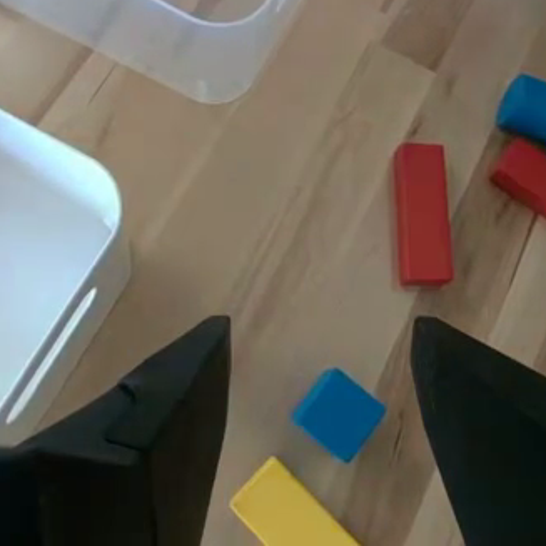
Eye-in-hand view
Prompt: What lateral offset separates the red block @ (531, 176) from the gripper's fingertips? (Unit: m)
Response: It comes to 0.128m to the right.

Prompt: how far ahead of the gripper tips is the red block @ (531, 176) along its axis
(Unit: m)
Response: About 0.198m.

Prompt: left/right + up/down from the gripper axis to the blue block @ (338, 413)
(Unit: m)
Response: The gripper should go 0.015m to the right and 0.095m down.

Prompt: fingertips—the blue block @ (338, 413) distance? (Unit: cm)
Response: Roughly 14.2cm.

